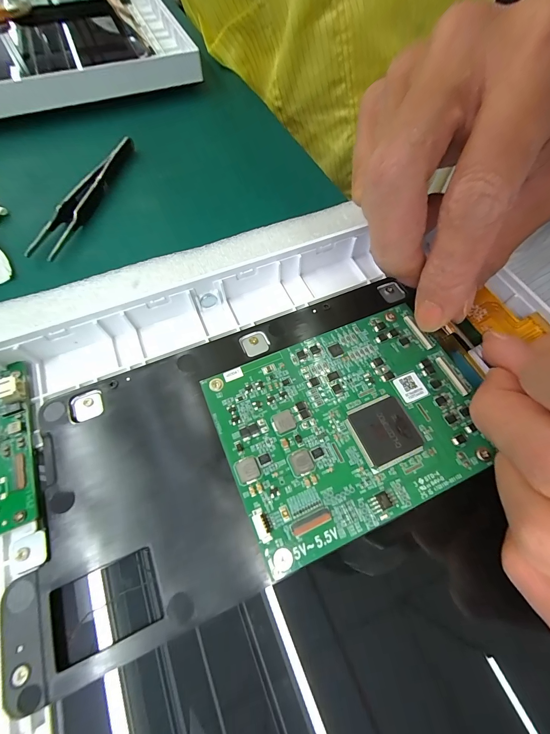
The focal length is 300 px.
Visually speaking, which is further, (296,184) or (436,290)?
(296,184)

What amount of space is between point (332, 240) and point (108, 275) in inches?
4.51

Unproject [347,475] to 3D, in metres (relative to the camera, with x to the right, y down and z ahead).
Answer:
(0.025, 0.037, 0.102)

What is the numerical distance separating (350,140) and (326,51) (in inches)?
3.01

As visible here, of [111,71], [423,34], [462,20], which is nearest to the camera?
[462,20]

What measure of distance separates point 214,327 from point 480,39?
0.131 meters

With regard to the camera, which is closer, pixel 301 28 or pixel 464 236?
pixel 464 236

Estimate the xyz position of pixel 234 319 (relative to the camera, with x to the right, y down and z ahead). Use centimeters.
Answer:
(-2.0, -2.3, 14.8)

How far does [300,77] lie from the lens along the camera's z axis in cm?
27.3

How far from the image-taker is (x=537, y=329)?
4.73 inches

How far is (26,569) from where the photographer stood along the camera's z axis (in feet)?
0.308

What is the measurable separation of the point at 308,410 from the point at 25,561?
0.103m

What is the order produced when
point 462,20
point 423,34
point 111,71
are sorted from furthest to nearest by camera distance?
point 423,34 > point 111,71 > point 462,20

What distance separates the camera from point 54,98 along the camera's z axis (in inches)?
8.99

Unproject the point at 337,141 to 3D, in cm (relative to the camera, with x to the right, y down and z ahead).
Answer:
(6.5, -23.7, 31.9)

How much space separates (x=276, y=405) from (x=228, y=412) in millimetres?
18

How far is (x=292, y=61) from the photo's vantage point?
260 mm

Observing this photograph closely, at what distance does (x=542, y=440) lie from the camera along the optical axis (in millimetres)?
72

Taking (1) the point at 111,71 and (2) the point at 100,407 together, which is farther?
(1) the point at 111,71

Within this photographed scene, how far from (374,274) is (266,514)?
0.398 feet

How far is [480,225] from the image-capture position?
0.307 ft

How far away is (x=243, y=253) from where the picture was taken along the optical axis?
164 mm

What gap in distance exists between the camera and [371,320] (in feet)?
0.426
